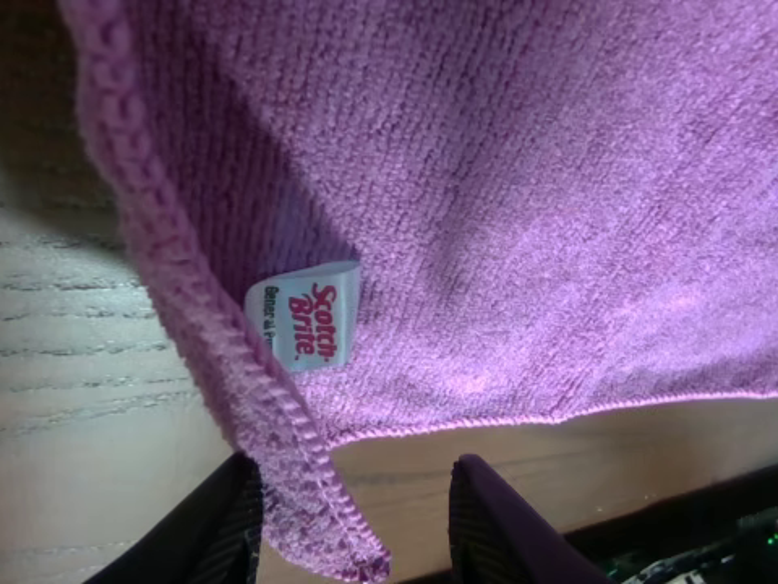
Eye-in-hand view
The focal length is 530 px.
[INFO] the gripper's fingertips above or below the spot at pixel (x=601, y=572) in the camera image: above
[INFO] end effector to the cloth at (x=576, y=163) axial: 1 inch
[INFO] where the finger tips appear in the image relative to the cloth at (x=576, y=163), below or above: below
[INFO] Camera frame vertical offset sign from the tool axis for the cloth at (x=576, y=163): up
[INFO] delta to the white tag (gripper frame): left 0 inches, then up 1 inch, then forward 1 inch
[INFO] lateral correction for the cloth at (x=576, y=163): right
